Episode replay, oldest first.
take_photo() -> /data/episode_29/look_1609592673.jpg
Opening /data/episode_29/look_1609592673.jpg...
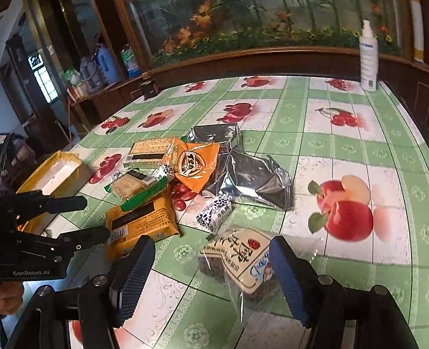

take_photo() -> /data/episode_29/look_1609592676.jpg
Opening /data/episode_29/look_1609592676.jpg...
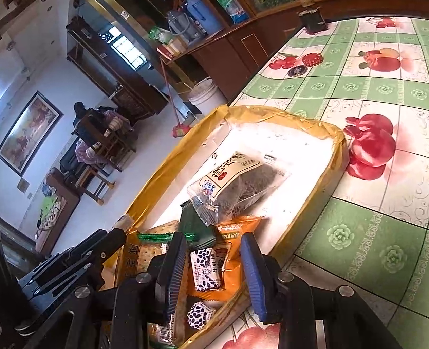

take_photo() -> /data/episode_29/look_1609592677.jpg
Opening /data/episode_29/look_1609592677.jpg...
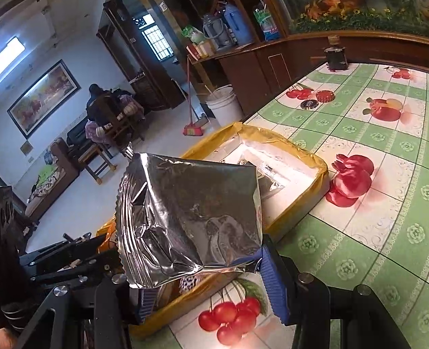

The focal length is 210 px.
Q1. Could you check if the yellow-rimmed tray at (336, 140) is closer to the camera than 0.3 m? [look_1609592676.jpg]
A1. yes

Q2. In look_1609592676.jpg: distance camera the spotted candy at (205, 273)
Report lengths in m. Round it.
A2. 0.15 m

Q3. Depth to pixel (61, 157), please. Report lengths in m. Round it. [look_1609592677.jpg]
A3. 3.43 m

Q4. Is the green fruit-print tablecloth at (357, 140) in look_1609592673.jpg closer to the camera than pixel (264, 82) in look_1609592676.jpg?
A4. yes

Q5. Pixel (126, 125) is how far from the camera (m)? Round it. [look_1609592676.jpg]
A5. 3.15 m

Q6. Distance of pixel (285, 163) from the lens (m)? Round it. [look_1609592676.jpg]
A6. 0.21 m

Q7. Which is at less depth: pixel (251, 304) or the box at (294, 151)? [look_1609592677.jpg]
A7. pixel (251, 304)

